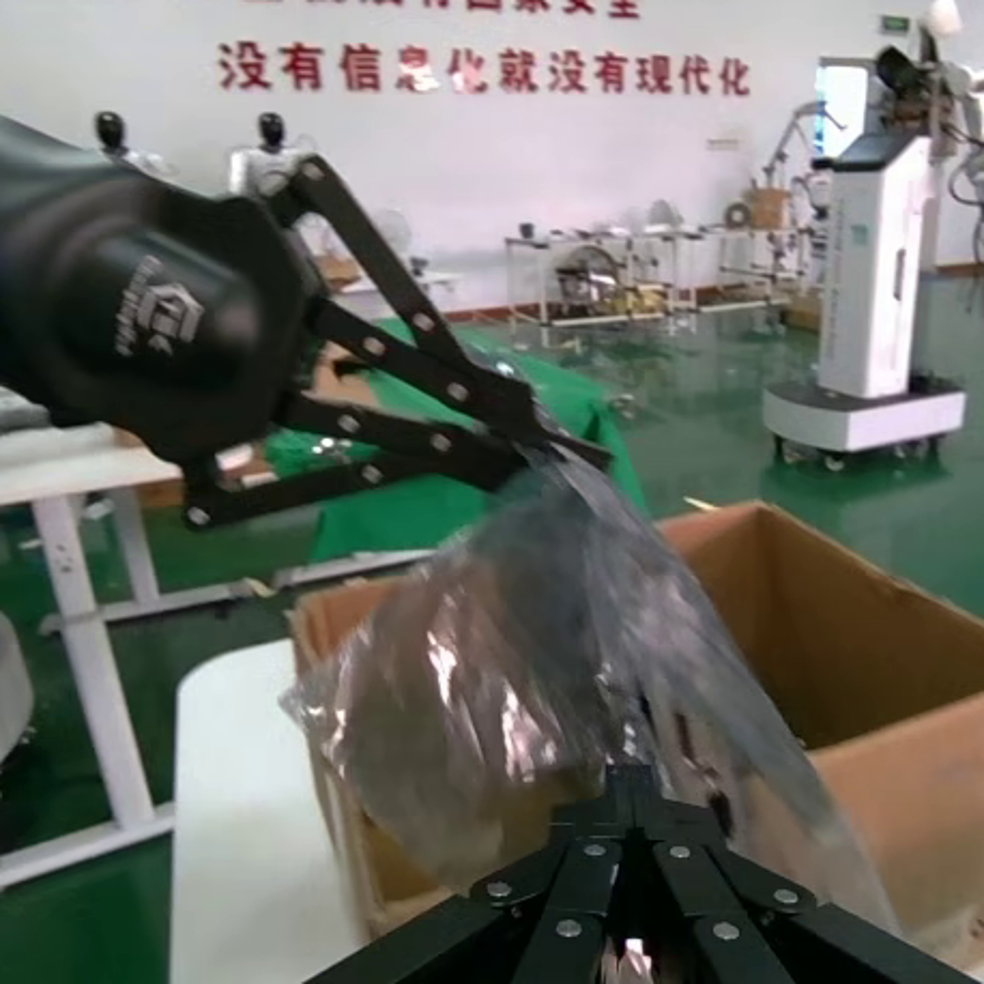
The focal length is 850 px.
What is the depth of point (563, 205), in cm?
627.7
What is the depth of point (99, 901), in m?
1.351
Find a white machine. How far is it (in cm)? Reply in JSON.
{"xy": [864, 402], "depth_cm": 309.7}
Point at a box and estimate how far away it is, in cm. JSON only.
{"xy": [974, 750], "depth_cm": 35.5}
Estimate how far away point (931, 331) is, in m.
5.673
